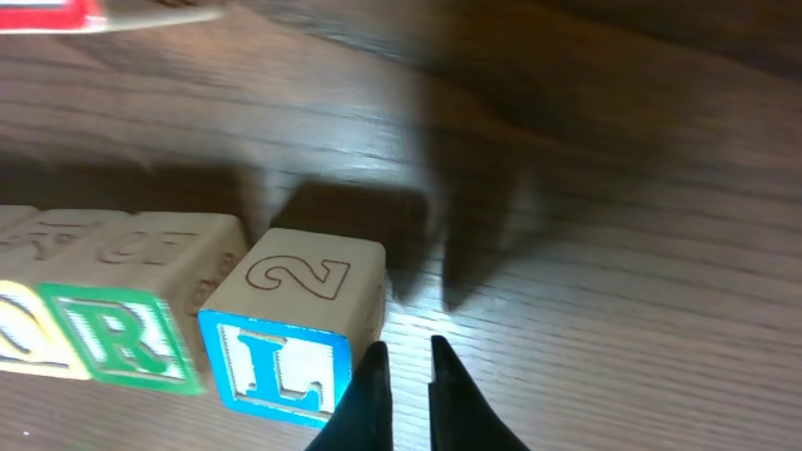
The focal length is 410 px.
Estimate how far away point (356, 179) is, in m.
0.090
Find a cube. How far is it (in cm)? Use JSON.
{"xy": [40, 243], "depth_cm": 9.3}
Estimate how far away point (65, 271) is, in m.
0.083
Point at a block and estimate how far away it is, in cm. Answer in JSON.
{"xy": [291, 317], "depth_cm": 7.8}
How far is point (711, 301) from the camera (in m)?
0.089
